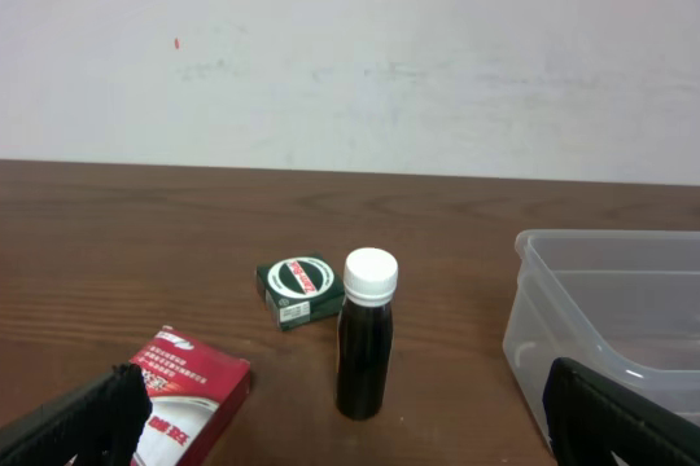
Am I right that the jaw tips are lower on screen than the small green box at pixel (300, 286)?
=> Yes.
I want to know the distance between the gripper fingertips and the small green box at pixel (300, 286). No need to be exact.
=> The gap from the gripper tips to the small green box is around 25 cm.
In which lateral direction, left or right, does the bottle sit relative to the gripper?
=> From the hand's current position, the bottle is to the right.
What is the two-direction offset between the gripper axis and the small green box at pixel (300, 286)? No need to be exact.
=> Aligning the claw with the small green box at pixel (300, 286) in the end effector's frame takes 3 cm left and 12 cm down.
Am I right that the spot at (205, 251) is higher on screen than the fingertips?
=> Yes.
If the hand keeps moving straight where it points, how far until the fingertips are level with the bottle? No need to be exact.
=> The approach depth from the fingertips to the bottle is about 12 cm.
